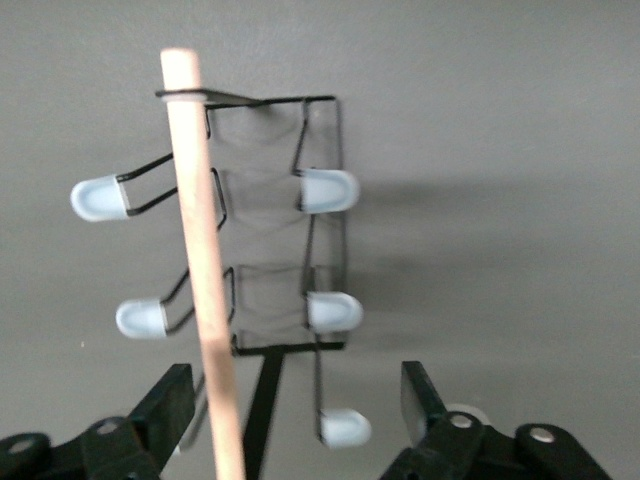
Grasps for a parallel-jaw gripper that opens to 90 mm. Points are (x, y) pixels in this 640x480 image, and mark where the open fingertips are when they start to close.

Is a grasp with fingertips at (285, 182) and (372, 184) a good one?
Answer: Yes

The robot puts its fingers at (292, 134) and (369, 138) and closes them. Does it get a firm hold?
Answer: No

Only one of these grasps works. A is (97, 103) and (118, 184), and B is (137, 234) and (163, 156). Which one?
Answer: B

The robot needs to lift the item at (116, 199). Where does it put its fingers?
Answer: [[125, 149], [139, 226]]

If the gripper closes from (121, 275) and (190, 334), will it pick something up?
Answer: Yes

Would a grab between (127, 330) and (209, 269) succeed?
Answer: Yes

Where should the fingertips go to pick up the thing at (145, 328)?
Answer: [[119, 297], [206, 311]]

